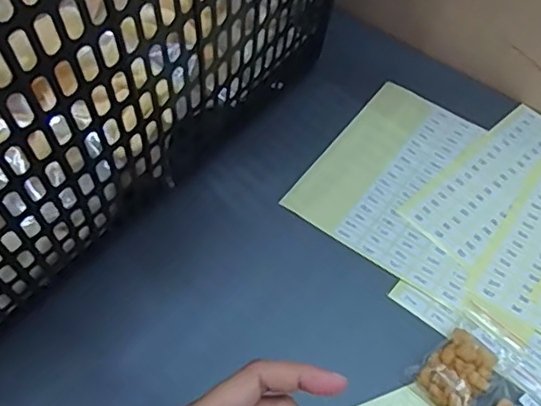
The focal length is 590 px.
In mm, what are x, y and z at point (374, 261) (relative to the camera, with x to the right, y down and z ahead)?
(78, 44, 438)

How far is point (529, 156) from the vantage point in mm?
481

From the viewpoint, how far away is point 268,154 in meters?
0.490

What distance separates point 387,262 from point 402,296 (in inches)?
1.15

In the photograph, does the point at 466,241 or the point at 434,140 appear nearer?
the point at 466,241

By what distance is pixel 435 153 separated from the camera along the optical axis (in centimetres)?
48.9

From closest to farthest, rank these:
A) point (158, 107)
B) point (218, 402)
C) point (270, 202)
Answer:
1. point (218, 402)
2. point (158, 107)
3. point (270, 202)

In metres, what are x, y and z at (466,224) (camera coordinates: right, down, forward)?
(0.153, 0.016, 0.449)

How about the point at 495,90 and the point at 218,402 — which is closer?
the point at 218,402

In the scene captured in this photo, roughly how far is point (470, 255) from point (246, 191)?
0.593ft

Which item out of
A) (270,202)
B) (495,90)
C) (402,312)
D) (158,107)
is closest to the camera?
(158,107)

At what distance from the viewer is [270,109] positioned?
1.684 ft

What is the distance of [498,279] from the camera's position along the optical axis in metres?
0.419

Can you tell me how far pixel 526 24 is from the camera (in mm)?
490

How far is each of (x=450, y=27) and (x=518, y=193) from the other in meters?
0.159

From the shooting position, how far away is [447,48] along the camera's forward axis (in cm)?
52.1

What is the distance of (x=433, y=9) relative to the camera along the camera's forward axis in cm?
50.6

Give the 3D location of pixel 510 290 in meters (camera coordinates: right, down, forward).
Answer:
(0.174, 0.063, 0.414)

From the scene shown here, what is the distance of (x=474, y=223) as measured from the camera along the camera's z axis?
448mm

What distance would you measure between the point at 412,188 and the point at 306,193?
0.086m

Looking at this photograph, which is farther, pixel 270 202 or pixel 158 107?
pixel 270 202

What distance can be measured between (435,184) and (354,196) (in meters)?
0.067

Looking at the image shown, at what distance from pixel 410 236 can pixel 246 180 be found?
0.455 feet
